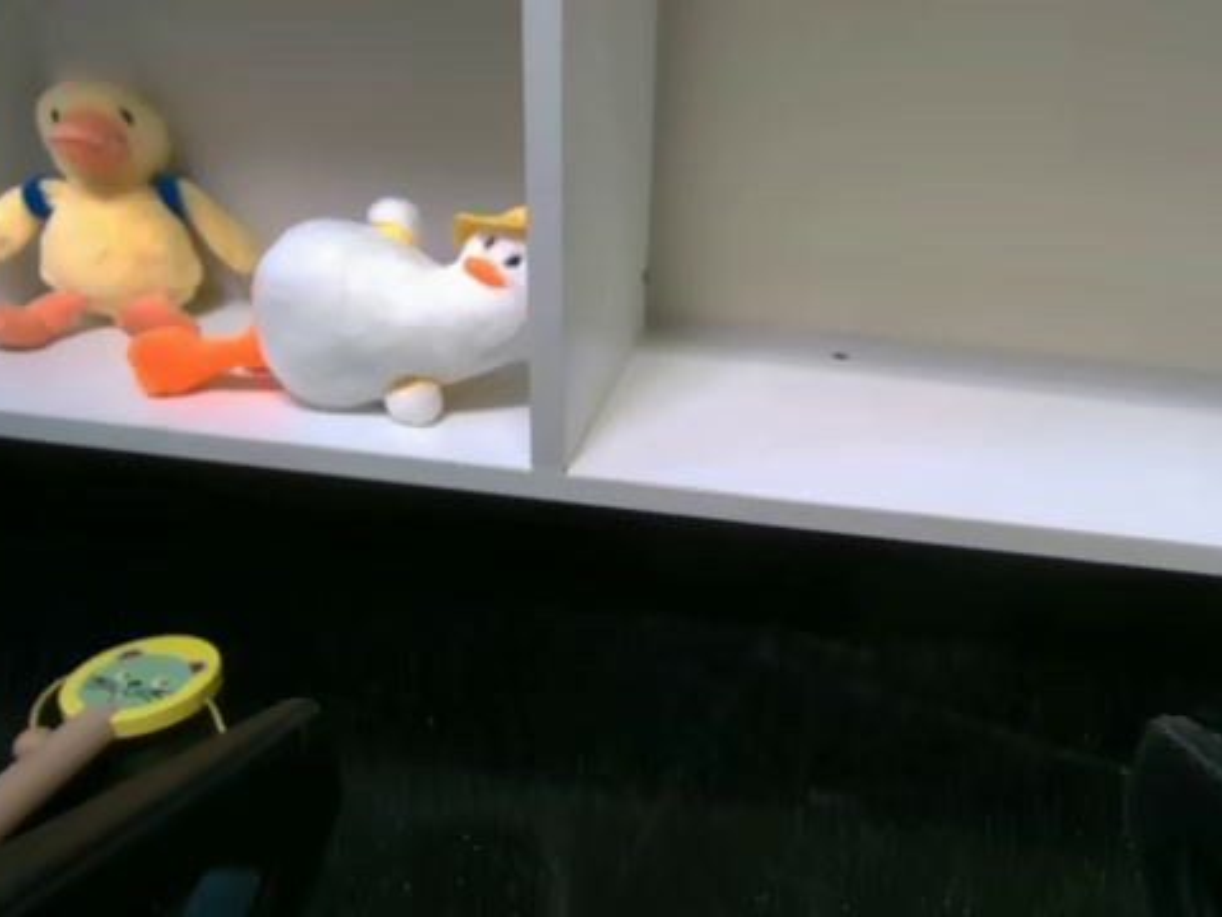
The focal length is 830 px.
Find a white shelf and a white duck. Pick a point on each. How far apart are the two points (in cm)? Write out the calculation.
White shelf: pixel (1073, 459), depth ≈ 36.7 cm
White duck: pixel (383, 304), depth ≈ 30.8 cm
Offset across the image ≈ 28.6 cm
Depth offset = 36.7 - 30.8 = 5.9 cm
Distance = √(offset across the image² + depth offset²) = √(28.6² + 5.9²) = 29.2 cm
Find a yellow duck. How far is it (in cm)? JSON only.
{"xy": [100, 177], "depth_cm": 37.6}
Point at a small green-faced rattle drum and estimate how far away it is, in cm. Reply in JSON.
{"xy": [98, 706], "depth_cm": 28.5}
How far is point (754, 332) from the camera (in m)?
0.483
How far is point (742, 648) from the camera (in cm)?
35.3
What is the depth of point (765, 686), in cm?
33.5
